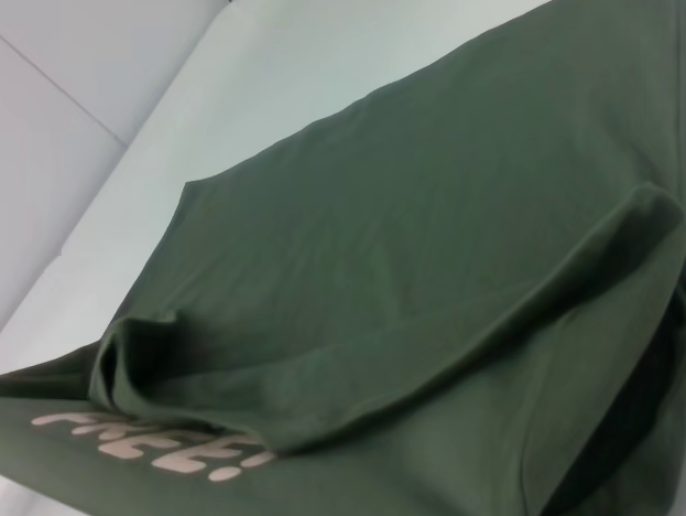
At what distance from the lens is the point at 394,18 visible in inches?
26.49

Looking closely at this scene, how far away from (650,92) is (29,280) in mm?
878

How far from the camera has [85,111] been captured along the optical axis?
106.7 cm

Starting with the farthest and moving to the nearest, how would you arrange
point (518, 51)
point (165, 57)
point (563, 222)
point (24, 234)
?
point (165, 57), point (24, 234), point (518, 51), point (563, 222)

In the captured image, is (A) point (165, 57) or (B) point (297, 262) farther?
(A) point (165, 57)

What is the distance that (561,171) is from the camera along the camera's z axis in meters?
0.369

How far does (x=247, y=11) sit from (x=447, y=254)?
2.878ft

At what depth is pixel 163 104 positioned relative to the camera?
3.659 feet

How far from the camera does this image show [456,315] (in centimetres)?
35.2

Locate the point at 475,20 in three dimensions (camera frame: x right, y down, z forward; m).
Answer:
(0.109, -0.196, 0.553)

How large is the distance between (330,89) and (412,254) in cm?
31.3

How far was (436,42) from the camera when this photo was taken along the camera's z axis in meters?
0.575

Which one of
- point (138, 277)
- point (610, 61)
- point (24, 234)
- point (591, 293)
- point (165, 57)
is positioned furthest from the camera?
point (165, 57)

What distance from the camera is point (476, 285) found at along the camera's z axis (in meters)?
0.359

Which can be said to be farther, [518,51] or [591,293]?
[518,51]

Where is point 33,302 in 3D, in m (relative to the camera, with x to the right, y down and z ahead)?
(-0.412, 0.059, 0.901)

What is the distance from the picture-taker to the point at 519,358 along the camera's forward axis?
0.303 m

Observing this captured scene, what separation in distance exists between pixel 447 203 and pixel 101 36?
0.879 meters

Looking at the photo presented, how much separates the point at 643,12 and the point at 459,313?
22.3 cm

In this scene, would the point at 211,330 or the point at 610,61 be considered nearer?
the point at 610,61

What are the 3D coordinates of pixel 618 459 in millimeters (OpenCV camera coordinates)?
(105, 77, 257)

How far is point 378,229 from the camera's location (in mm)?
449

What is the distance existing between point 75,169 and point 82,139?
0.166 feet
